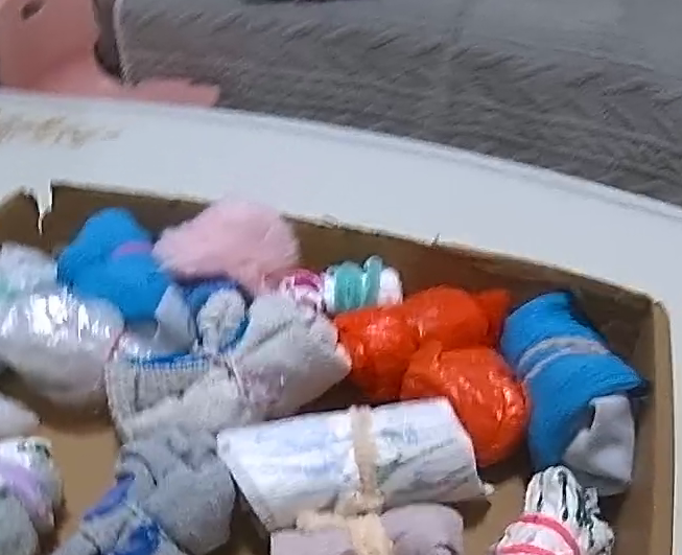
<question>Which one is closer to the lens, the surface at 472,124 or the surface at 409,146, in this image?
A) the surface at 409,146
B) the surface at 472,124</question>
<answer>A)</answer>
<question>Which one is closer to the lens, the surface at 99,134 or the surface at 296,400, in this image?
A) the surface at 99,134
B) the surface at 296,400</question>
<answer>B)</answer>
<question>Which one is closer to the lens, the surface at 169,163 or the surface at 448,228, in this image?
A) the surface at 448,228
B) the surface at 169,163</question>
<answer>A)</answer>
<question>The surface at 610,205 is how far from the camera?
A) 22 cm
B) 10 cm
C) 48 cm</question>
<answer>C)</answer>
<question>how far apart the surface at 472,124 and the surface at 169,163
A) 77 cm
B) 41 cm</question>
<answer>A)</answer>
